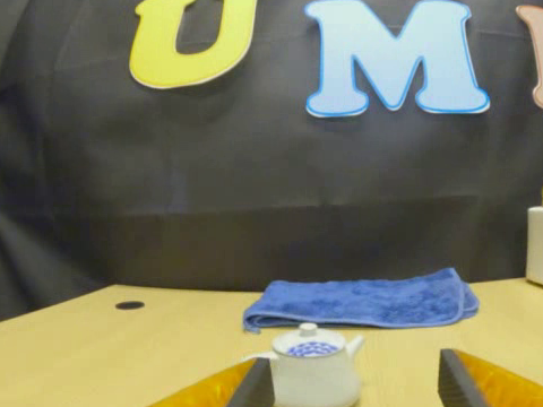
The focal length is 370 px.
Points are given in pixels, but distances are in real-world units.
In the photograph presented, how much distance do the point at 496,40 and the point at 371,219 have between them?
1.812ft

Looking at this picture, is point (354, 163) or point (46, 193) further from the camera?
point (46, 193)

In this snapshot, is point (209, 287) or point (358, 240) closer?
point (358, 240)

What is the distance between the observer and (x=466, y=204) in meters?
0.632

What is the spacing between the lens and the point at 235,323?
538 mm

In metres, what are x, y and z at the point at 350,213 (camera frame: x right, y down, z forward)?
(0.149, 0.021, 0.677)

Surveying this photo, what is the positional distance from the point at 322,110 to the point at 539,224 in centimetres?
49.2

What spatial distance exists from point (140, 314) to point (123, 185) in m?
0.332

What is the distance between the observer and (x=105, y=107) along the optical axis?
0.782 metres

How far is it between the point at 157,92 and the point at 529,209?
2.754 ft

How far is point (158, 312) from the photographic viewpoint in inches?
23.88

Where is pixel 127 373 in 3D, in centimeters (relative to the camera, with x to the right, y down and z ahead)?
(-18.1, 22.1, 35.9)

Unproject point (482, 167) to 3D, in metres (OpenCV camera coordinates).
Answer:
(0.413, -0.083, 0.623)

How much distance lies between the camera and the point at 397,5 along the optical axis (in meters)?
0.671

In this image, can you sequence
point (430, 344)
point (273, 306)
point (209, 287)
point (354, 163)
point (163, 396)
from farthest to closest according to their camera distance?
point (209, 287)
point (354, 163)
point (273, 306)
point (430, 344)
point (163, 396)

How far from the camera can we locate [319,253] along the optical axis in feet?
2.284

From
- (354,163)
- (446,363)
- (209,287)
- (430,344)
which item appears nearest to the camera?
(446,363)

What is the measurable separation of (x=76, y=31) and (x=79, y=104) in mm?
297

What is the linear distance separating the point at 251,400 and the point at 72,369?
0.375m

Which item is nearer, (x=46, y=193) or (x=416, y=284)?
(x=416, y=284)

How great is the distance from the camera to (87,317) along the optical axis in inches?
22.40

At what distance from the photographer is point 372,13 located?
2.234 ft

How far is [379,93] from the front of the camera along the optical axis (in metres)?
0.666
